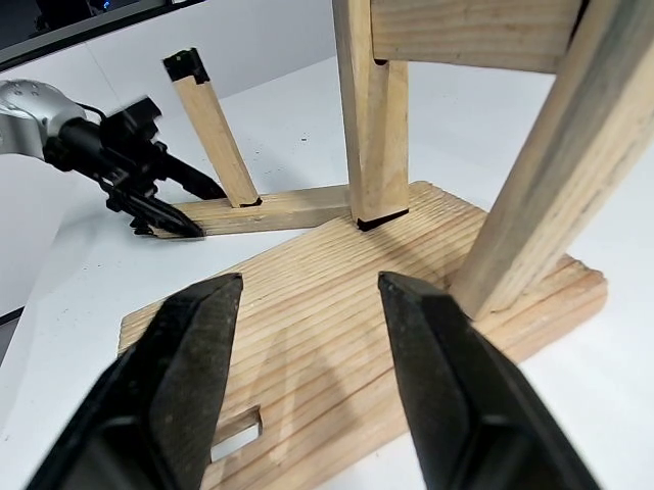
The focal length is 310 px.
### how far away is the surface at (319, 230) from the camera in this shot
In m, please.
The surface at (319, 230) sits about 0.215 m away.

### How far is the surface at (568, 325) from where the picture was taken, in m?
Estimated at 0.136 m.

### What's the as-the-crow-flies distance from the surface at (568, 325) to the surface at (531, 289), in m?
My estimate is 0.021 m.

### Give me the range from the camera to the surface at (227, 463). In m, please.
0.121 m or so.

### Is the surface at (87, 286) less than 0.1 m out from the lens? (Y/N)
N

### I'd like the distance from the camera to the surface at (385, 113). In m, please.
The depth is 0.172 m.

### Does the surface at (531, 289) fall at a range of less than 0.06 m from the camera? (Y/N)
N

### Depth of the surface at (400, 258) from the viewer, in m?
I'd say 0.173 m.

